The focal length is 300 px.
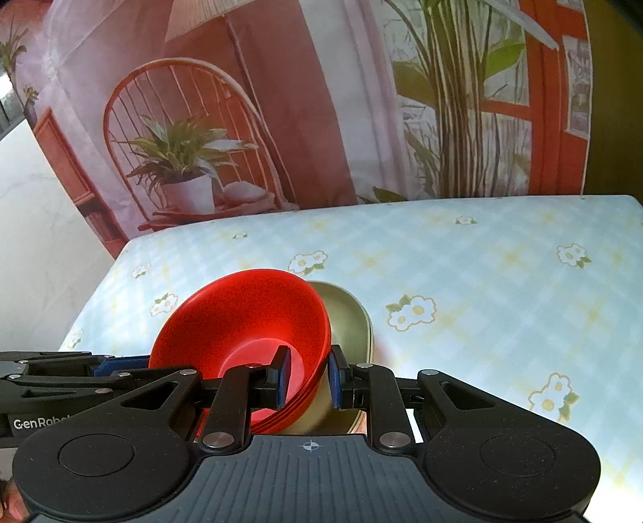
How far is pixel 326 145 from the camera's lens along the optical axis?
427 mm

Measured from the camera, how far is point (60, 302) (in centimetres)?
83.2

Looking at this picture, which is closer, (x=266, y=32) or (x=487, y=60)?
(x=487, y=60)

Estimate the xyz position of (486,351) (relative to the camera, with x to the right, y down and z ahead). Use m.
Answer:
(0.142, 0.057, 0.206)

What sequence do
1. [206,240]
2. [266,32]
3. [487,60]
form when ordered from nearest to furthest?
[487,60] < [266,32] < [206,240]

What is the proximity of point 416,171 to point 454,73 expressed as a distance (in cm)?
16.7

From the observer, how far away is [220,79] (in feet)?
1.214

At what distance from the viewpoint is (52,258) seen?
30.55 inches

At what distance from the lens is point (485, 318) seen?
22.6 centimetres

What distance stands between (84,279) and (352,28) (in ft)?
3.736

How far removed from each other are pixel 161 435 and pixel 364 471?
1.65 inches

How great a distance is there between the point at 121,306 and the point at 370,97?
48.0 cm

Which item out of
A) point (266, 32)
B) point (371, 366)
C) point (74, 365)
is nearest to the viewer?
point (371, 366)

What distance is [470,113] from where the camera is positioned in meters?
0.313

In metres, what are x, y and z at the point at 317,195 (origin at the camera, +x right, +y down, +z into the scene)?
(0.014, -0.147, 0.509)

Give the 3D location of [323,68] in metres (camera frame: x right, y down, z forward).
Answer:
(0.019, -0.284, 0.331)

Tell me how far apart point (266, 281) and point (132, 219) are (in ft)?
2.272

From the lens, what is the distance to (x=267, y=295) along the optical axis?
0.620 ft

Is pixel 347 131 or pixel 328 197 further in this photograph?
pixel 328 197

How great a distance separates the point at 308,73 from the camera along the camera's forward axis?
341mm

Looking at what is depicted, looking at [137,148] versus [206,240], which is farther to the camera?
[137,148]

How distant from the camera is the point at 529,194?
1.130ft

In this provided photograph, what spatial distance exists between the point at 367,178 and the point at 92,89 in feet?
1.938
